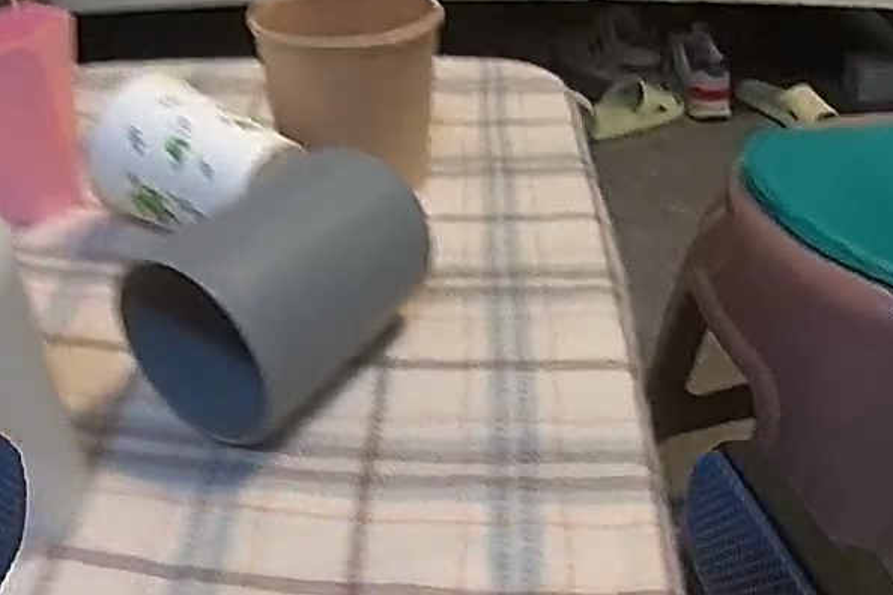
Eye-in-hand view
Scanning the photo from the right edge inward, does the light grey cup near (271,293) show up later than the pink cup near (3,63)?
Options: no | yes
no
Suppose the light grey cup near (271,293) and the pink cup near (3,63) swapped spots. In the image, which side of the light grey cup near (271,293) would the pink cup near (3,63) then be on: left or right?
Options: left | right
right
Taking image rows numbered from the top, is the row of the pink cup near (3,63) minus the row of the light grey cup near (271,293) negative or positive?
Options: negative | positive
negative
Viewing this photo on a small screen that starts at the top and scrolls down, which of the pink cup near (3,63) or the light grey cup near (271,293) comes into view first?
Options: the pink cup | the light grey cup
the pink cup
